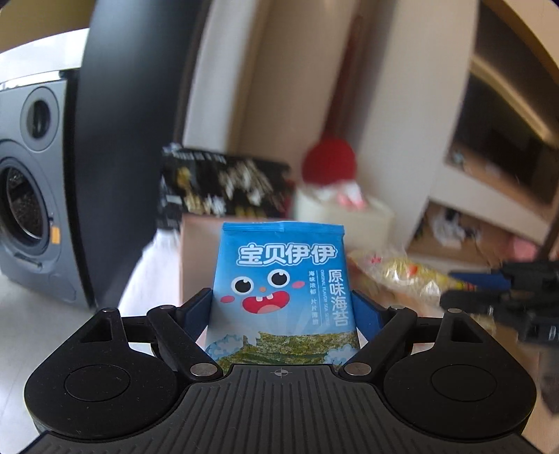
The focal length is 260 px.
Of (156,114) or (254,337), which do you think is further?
(156,114)

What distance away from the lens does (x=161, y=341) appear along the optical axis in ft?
0.232

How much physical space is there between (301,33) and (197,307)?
88.7 cm

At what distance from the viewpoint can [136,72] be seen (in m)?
0.432

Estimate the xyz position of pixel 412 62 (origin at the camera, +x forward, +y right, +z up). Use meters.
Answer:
(0.828, 0.559, 0.711)

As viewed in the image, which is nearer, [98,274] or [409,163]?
[98,274]

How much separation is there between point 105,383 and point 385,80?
3.794 ft

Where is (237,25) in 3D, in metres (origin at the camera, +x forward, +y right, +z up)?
(0.379, -0.081, 0.390)

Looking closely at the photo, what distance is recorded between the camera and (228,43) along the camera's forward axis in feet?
1.303

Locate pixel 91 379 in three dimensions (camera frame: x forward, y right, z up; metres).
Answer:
(0.047, -0.050, -0.039)

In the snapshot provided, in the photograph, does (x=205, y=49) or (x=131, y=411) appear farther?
(x=205, y=49)

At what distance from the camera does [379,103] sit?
0.926 metres

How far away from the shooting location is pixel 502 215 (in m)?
1.269

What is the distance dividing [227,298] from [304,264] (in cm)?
4.7

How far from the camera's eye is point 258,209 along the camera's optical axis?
0.483m

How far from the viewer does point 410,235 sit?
124.1cm

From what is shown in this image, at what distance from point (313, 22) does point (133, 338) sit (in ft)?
3.093

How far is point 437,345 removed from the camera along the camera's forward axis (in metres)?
0.065

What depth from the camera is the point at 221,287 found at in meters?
0.135

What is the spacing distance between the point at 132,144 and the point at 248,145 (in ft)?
1.343

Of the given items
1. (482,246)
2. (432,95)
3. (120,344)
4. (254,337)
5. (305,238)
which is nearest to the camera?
(120,344)

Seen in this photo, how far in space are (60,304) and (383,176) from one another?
147.3cm

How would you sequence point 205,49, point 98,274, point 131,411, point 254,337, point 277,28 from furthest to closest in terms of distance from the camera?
point 98,274 > point 277,28 > point 205,49 > point 254,337 > point 131,411
